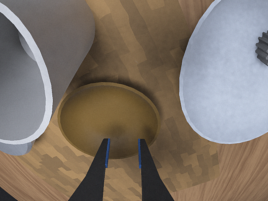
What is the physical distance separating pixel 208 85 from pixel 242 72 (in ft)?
0.140

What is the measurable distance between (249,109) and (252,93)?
0.020 m

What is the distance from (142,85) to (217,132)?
0.096 meters

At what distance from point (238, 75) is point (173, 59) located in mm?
76

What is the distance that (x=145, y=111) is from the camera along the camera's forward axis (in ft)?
0.586

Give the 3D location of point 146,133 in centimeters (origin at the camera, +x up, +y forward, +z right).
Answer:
(-3.7, 19.2, 1.4)

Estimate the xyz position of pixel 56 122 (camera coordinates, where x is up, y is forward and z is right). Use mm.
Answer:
(-27, 198, -95)

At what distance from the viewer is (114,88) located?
0.162 m

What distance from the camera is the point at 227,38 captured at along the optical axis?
0.141 metres

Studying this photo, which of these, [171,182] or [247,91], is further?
[171,182]

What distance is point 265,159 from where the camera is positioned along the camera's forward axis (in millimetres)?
279

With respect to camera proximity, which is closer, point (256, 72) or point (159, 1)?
point (159, 1)

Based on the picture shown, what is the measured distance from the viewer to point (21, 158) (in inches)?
9.73

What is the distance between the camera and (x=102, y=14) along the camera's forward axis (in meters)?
0.132

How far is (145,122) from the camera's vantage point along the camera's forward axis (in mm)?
188

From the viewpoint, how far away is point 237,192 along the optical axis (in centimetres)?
36.0

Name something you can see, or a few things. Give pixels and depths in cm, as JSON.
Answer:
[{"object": "bowl", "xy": [108, 119], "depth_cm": 19.1}, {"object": "mug", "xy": [8, 65], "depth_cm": 11.6}]

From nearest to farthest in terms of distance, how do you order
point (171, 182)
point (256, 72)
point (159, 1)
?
1. point (159, 1)
2. point (256, 72)
3. point (171, 182)
